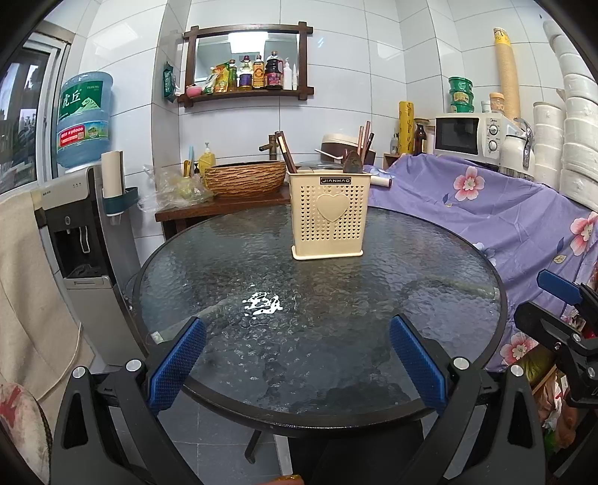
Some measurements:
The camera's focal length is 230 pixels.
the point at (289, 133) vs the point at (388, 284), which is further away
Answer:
point at (289, 133)
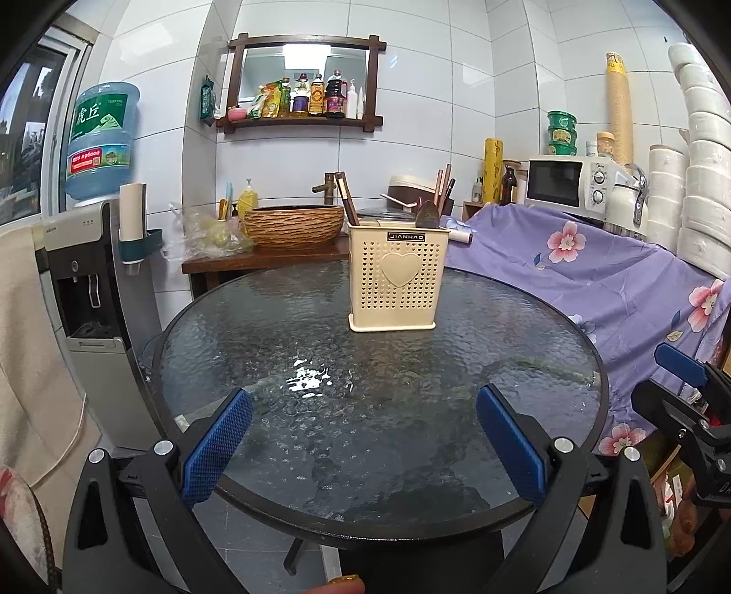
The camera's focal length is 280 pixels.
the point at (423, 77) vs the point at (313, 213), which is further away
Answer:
point at (423, 77)
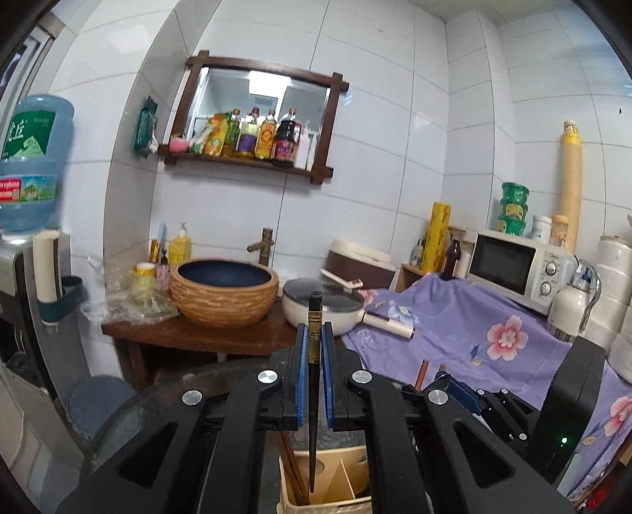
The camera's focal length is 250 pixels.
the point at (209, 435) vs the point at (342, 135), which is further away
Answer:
point at (342, 135)
